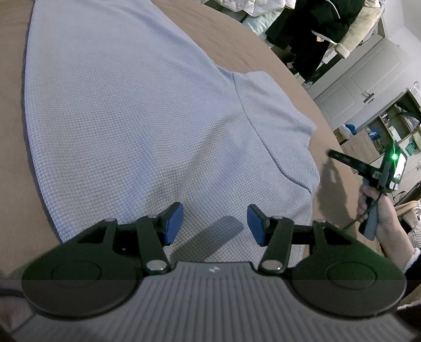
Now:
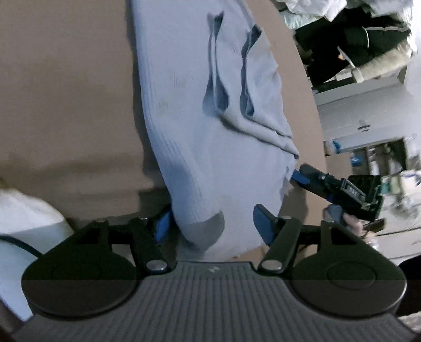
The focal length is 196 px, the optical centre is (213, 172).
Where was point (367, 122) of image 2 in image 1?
[369, 92]
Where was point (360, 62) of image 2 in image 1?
[340, 37]
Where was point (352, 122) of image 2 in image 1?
[354, 99]
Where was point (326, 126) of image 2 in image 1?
[332, 114]
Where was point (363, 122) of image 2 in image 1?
[366, 94]
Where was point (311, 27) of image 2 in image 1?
[279, 23]
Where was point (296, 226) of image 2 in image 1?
on the gripper
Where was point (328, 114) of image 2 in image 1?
[329, 101]
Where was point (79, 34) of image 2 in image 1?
out of view
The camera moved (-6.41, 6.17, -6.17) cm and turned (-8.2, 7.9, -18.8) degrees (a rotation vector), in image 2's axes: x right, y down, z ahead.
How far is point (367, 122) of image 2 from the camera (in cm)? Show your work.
In image 1: (369, 92)
Lens distortion: too large to triangulate
Depth ≈ 237.5 cm
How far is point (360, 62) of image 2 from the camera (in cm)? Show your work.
In image 1: (340, 37)
Lens distortion: too large to triangulate
Depth ≈ 106.4 cm
